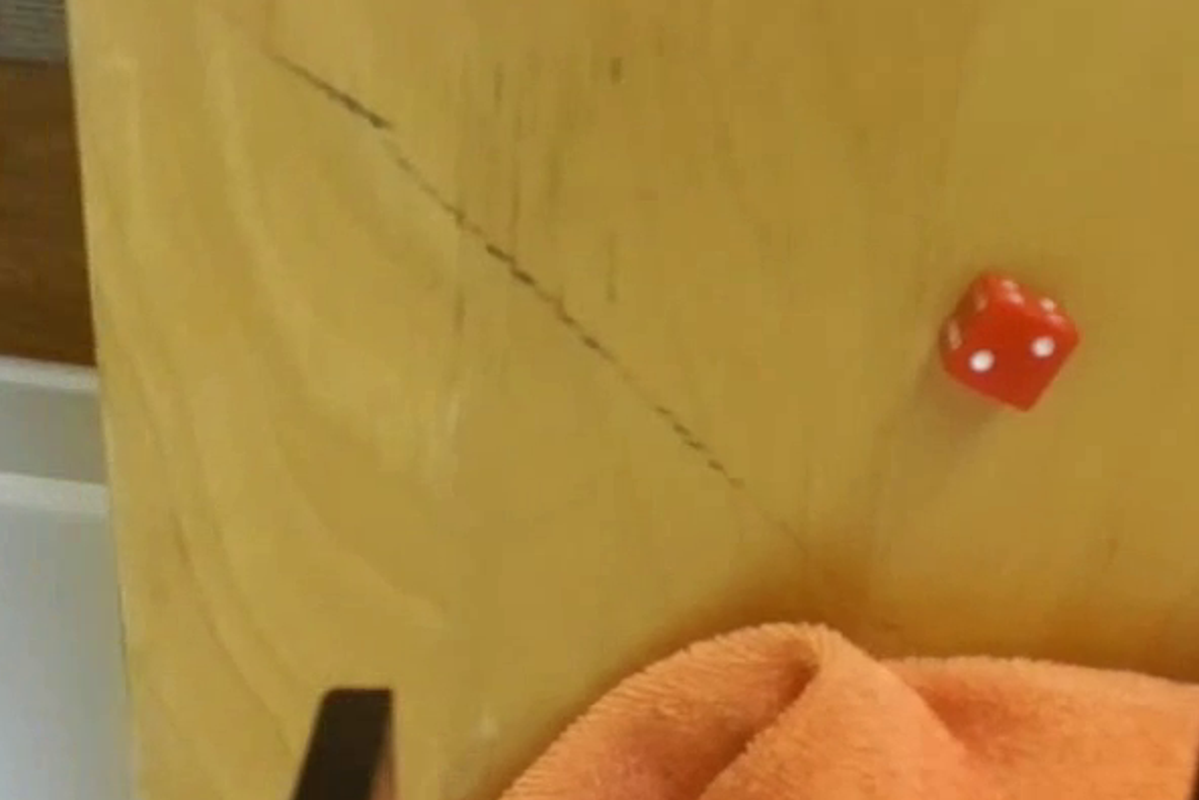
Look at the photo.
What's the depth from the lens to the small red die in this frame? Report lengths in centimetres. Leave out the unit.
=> 23.9
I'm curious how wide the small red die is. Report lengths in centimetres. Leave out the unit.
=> 1.9
